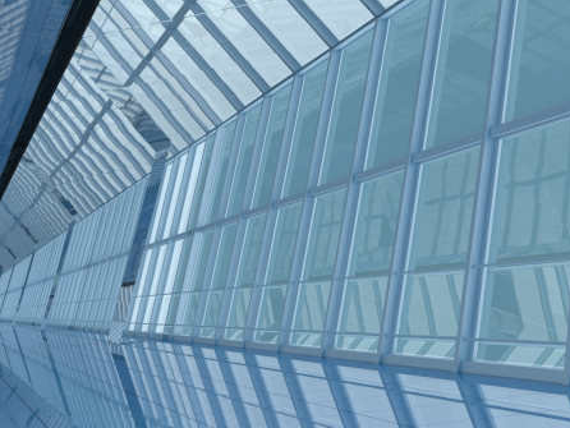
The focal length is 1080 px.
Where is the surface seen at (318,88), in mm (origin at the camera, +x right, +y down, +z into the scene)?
(1153, -4162, 36652)

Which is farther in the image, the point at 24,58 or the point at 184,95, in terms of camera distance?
the point at 184,95

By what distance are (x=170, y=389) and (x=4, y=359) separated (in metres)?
10.1

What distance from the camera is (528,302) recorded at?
119 ft

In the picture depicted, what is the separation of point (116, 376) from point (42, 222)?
31.6 m

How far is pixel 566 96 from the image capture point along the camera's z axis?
40.3 metres

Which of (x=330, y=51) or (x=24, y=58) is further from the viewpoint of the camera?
(x=330, y=51)

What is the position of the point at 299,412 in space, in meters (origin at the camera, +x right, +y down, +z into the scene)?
(0.10, 1.37, 8.51)

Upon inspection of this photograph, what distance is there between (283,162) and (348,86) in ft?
57.7

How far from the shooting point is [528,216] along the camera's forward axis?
37154 mm

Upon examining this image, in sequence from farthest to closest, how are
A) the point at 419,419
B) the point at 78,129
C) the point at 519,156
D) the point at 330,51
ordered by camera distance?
the point at 519,156 → the point at 78,129 → the point at 330,51 → the point at 419,419

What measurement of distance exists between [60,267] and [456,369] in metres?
34.3

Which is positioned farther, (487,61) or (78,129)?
(487,61)

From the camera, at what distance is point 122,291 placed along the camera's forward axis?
26251 mm

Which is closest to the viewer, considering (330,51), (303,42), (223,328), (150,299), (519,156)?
(303,42)

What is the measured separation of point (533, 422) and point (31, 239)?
51464 millimetres

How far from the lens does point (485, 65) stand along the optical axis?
38575mm

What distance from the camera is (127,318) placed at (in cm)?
2462

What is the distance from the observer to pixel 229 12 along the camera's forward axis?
12253mm

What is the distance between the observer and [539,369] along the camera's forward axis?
31.5 ft

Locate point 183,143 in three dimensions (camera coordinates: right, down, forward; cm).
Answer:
(-233, -161, 2526)

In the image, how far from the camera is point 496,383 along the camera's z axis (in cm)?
959

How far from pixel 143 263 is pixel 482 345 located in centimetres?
1351
